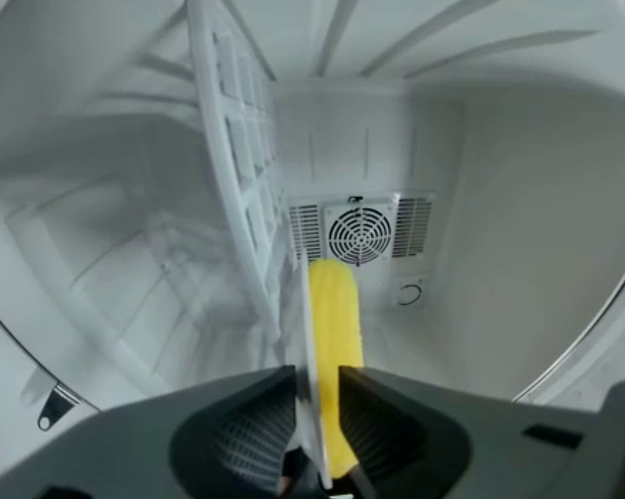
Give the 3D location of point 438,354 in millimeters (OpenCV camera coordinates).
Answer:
(197, 164, 283)

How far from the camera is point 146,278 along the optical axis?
8.38 inches

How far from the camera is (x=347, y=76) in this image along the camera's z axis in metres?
0.162

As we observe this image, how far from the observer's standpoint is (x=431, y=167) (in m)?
0.228

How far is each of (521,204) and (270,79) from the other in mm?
251

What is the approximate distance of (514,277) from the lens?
0.541ft

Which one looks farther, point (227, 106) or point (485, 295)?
point (485, 295)

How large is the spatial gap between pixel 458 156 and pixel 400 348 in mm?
289

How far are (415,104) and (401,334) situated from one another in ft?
1.080

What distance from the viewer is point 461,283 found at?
0.252m

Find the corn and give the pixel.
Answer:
(336, 327)

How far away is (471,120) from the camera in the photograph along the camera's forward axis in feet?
0.617

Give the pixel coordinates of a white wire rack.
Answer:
(231,140)

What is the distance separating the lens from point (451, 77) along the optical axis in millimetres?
133

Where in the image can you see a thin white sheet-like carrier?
(303, 368)

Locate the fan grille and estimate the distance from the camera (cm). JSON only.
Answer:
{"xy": [358, 231], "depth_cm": 25.9}

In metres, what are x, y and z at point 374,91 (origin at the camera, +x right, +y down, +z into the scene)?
(0.060, -0.160, 0.186)

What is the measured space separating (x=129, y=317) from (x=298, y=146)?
0.250 m

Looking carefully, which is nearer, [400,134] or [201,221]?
[400,134]

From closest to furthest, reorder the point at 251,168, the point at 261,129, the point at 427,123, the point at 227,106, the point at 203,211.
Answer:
the point at 227,106, the point at 251,168, the point at 261,129, the point at 427,123, the point at 203,211

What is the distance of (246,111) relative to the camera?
91 mm
